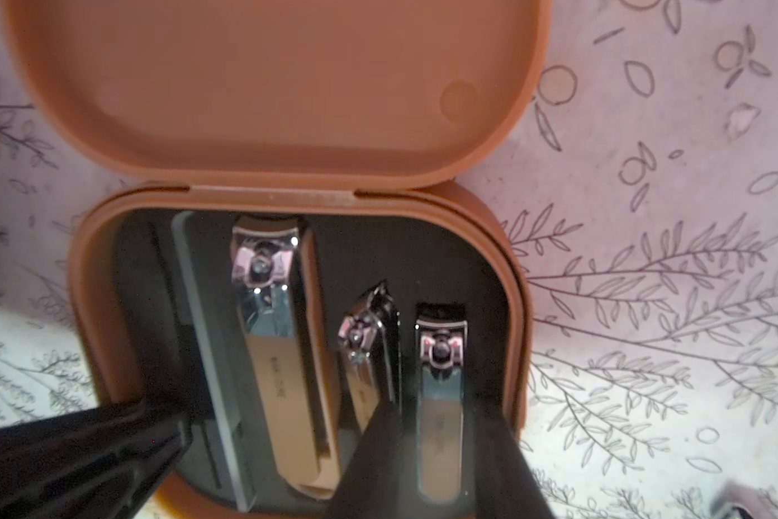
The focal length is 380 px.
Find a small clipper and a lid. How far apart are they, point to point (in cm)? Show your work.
Small clipper: at (439, 325), depth ~ 9.3 cm
Lid: at (275, 34), depth ~ 7.9 cm
Difference in the image plane ~ 7.0 cm
Depth difference = 9.3 - 7.9 = 1.4 cm
Straight-line distance = sqrt(difference in the image plane**2 + depth difference**2) = sqrt(7.0**2 + 1.4**2) = 7.1 cm
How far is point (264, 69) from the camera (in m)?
0.081
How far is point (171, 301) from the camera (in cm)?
9.7
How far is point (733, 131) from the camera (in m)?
0.085
